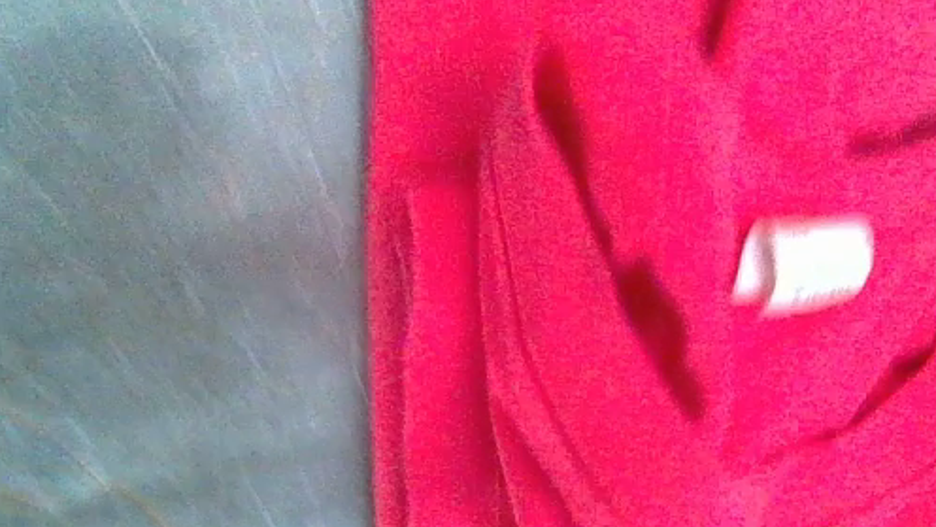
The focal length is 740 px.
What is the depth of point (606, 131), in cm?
13.0
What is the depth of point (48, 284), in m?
0.12
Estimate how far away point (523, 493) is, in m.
0.14
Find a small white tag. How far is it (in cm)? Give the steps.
Location: (801, 265)
Opposite edges: (802, 220), (802, 310)
Apparent span = 310 - 220 = 90 px
True span ~ 1.9 cm
Distance = focal length * true span / apparent span = 740 * 1.9 / 90 = 15.6 cm
